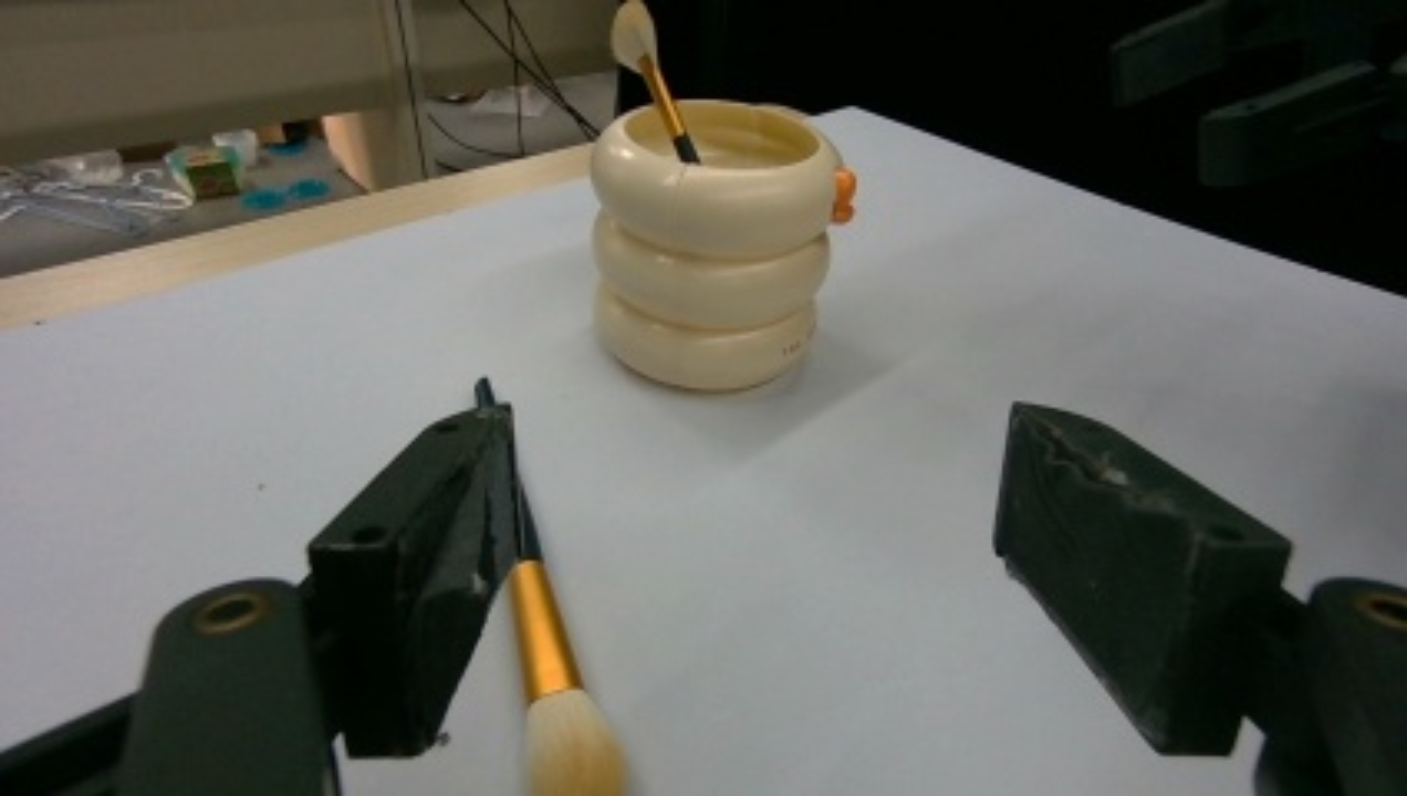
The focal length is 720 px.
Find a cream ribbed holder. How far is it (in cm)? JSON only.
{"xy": [711, 233], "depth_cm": 26.3}
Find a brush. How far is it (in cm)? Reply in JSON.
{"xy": [572, 747], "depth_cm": 18.0}
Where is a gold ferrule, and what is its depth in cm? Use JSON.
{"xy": [545, 648], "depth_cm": 20.6}
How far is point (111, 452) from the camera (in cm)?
26.3
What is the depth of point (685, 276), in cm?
27.8
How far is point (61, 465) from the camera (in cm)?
25.6
